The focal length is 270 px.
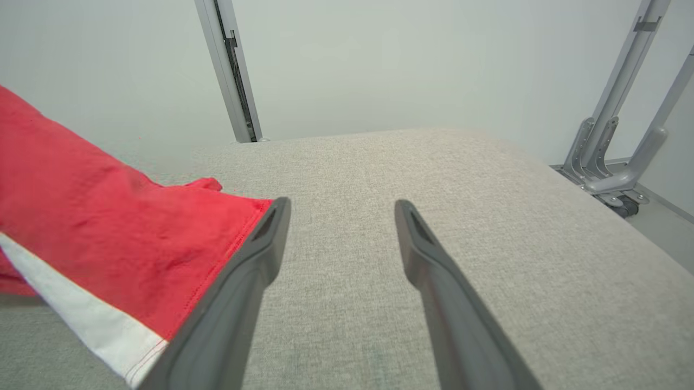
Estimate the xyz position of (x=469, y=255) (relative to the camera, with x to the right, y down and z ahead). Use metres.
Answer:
(0.096, 0.050, 0.205)

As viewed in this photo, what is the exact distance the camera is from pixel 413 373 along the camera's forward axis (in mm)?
144

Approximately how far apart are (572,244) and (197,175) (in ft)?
1.275

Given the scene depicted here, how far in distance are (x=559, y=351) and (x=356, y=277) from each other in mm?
128

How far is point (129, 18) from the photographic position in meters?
0.530

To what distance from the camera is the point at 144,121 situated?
2.127ft

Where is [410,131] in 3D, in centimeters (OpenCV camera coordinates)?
(10.5, -9.9, 43.1)

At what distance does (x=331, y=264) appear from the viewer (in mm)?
202

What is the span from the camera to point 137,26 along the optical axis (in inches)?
21.23

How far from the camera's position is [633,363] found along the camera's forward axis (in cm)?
13.8

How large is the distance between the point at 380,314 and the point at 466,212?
0.133 m

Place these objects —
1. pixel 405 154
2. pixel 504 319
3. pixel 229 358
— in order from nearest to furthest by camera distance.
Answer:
pixel 229 358, pixel 504 319, pixel 405 154

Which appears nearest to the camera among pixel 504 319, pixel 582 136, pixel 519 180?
pixel 504 319

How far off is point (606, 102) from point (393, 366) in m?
0.965

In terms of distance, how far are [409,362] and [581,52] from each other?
87.1cm

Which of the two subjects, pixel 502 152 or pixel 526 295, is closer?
pixel 526 295

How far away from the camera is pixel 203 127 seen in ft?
2.213

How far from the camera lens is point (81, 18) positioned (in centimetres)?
51.6

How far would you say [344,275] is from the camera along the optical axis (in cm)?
19.4

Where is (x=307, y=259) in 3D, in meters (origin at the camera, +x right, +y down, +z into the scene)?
(-0.030, 0.052, 0.207)

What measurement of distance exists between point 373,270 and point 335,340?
57 mm

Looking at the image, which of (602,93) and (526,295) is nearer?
(526,295)

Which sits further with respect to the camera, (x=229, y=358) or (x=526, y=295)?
(x=526, y=295)
